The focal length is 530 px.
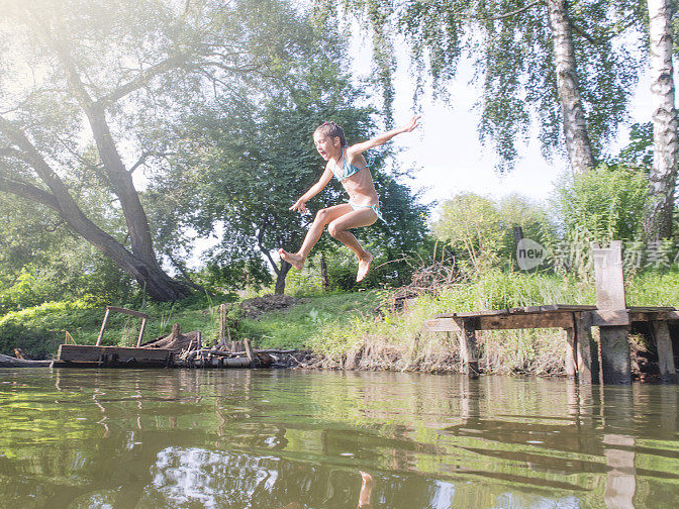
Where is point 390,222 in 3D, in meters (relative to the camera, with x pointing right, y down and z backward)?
(1.95, -1.21, -20.17)

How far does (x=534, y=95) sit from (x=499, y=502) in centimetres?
1568

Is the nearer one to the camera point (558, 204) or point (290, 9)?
point (558, 204)

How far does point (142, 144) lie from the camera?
19190 mm

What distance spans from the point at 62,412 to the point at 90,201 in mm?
23381

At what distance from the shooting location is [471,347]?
6913 millimetres

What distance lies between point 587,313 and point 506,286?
164 centimetres

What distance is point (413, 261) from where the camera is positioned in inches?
752

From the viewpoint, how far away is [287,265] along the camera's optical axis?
2088cm

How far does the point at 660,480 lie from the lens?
142 cm

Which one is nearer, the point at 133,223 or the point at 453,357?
the point at 453,357

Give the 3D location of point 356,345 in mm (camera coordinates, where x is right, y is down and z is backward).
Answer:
(325, 1781, -10285)

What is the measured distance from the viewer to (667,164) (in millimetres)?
9533

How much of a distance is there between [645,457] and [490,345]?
653 centimetres

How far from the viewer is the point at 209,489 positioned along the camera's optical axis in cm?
131

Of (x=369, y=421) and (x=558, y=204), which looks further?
(x=558, y=204)

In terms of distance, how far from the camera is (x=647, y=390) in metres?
5.04

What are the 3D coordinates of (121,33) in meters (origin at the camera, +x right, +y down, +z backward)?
(-7.27, -7.37, -17.59)

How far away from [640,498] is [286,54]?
20.1 metres

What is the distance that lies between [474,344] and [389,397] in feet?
11.0

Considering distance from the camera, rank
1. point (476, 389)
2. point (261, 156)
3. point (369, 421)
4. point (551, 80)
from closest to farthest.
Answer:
1. point (369, 421)
2. point (476, 389)
3. point (551, 80)
4. point (261, 156)

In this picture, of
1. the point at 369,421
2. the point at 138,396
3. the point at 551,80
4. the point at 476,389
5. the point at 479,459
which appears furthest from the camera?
the point at 551,80

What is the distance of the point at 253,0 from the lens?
18.7 m
